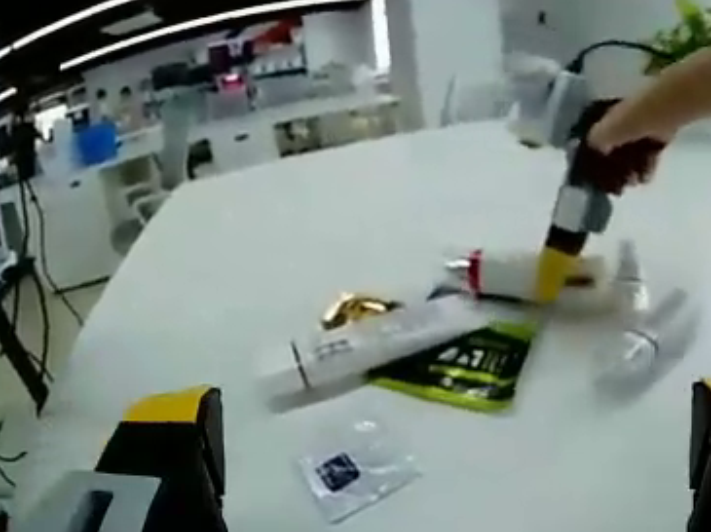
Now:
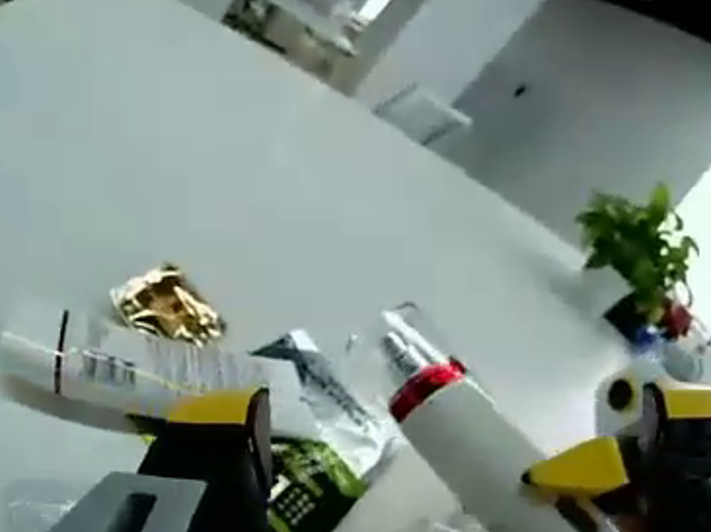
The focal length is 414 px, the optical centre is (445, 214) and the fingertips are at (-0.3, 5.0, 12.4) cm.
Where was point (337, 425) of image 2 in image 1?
[498, 309]
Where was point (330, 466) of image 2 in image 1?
[505, 330]
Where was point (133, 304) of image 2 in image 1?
[333, 323]
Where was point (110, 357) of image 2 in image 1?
[330, 345]
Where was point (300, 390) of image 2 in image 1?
[464, 305]
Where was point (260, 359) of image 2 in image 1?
[427, 300]
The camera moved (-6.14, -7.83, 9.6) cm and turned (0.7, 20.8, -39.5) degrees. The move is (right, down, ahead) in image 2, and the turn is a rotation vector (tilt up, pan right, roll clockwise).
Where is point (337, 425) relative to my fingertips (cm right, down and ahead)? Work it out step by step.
Same point in image 1: (498, 309)
Lens distortion: too large to triangulate
Depth by eye ≈ 23.9 cm
Right of the camera ≈ -7.1 cm
Down from the camera ≈ 13.8 cm
From the fingertips = (right, down, depth) − fingertips = (-7.1, 13.8, 23.9) − (-0.3, 5.0, 12.4) = (-6.8, 8.8, 11.5) cm
If I closed now, would that point be between the fingertips? no
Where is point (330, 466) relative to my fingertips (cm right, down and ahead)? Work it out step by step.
Same point in image 1: (505, 330)
Lens distortion: too large to triangulate
Depth by eye ≈ 20.7 cm
Right of the camera ≈ -6.9 cm
Down from the camera ≈ 15.1 cm
From the fingertips = (right, down, depth) − fingertips = (-6.9, 15.1, 20.7) − (-0.3, 5.0, 12.4) = (-6.6, 10.1, 8.3) cm
If I closed now, would that point be between the fingertips? no
